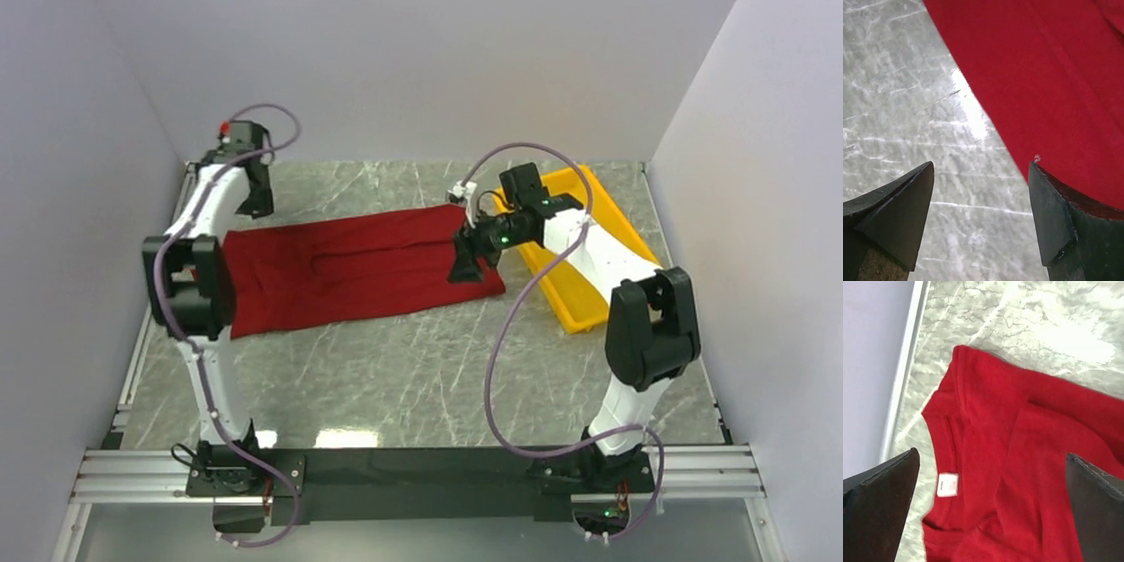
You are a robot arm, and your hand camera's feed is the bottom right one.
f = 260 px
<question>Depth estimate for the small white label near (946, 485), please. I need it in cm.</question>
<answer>29 centimetres.</answer>
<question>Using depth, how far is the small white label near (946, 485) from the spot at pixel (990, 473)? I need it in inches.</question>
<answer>2 inches.</answer>
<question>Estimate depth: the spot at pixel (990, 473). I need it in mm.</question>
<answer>263 millimetres.</answer>
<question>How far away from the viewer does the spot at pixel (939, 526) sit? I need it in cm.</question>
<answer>32 centimetres.</answer>
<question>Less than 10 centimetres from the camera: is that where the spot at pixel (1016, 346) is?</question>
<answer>No.</answer>
